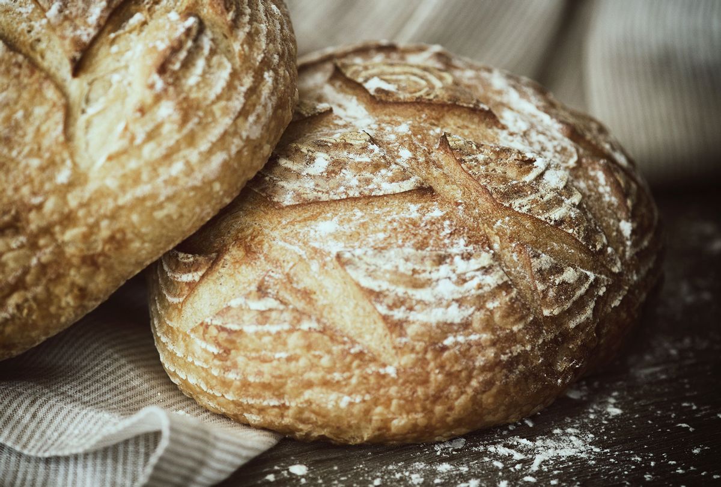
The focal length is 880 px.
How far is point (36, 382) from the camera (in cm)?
40.1
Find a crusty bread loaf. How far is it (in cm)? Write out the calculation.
Position in the image: (410, 257)
Opposite edges: (157, 343), (640, 177)
Span in the image = sqrt((640 - 157)**2 + (343 - 177)**2) = 511 px
Physical span ~ 22.0 cm
Distance = focal length * physical span / span in the image = 880 * 22.0 / 511 = 37.9 cm
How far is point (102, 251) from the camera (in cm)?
35.6
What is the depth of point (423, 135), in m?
0.405
